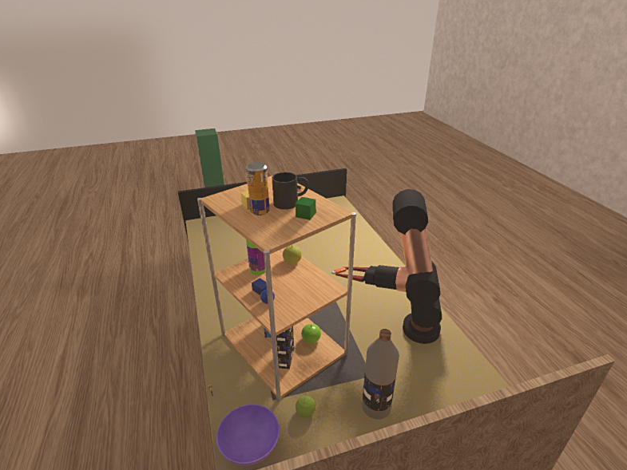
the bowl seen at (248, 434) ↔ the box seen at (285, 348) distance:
26.4 centimeters
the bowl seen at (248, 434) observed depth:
114.8 centimeters
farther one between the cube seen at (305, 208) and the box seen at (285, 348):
the box
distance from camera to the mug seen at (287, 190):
108.9 centimeters
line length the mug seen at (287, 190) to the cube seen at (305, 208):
7.9 centimeters
